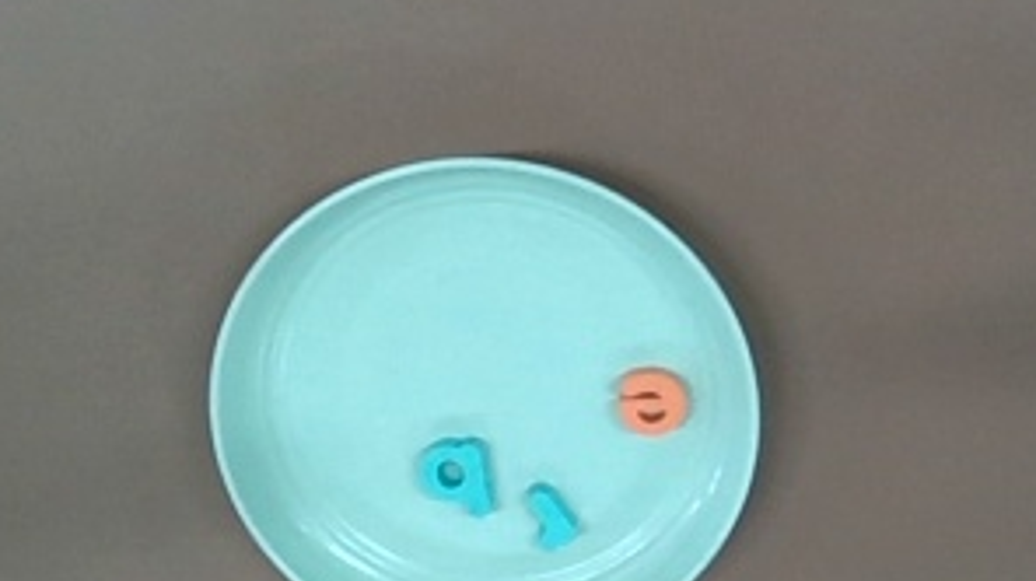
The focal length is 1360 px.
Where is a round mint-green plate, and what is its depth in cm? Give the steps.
Position in the image: (446, 320)
Edges: (211, 409), (757, 409)
Apparent size = 757 - 211 = 546 px
True size ~ 19.7 cm
Distance from the camera = focal length * true size / apparent size = 1360 * 19.7 / 546 = 49.1 cm
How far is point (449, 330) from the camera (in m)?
0.50
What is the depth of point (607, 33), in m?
0.46
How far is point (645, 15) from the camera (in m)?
0.46
